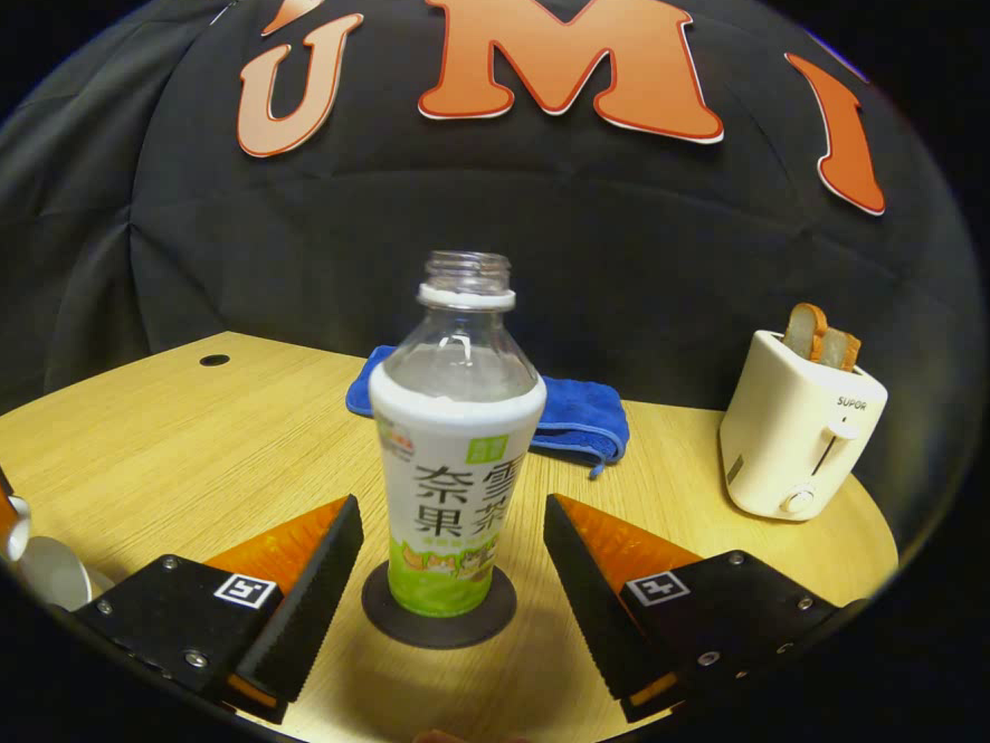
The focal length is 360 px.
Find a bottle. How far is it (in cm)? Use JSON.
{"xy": [458, 387], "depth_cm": 9.0}
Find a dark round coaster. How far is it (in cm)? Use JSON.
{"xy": [493, 616], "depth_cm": 13.4}
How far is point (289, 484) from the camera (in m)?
0.24
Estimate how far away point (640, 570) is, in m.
0.08
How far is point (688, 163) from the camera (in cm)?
26.7
